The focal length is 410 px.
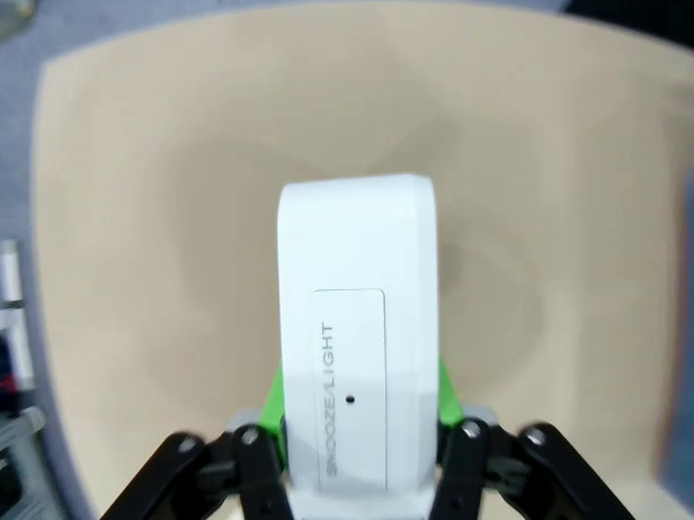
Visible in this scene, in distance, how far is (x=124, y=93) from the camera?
20.0 cm

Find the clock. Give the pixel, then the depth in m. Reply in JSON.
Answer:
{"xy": [356, 330], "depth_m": 0.113}

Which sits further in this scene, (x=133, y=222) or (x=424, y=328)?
(x=133, y=222)

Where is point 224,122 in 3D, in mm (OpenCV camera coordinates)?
(-65, -74, 203)

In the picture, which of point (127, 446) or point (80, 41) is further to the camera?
point (80, 41)

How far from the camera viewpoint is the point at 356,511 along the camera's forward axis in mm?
108

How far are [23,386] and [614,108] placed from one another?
61.32 inches

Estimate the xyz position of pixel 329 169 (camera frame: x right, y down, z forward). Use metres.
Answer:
(-0.009, -0.047, 0.207)

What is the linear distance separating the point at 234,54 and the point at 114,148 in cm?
8.6

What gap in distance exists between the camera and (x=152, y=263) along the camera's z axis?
0.204 m

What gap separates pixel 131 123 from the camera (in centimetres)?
20.1

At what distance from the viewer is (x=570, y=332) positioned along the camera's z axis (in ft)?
0.715

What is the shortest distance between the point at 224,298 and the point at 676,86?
1.154 feet

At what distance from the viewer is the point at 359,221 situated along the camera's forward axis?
114mm

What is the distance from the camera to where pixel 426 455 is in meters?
0.109

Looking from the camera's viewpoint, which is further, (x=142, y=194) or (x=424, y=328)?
(x=142, y=194)

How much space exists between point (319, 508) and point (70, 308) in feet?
0.615

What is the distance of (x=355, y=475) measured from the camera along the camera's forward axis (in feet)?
0.361
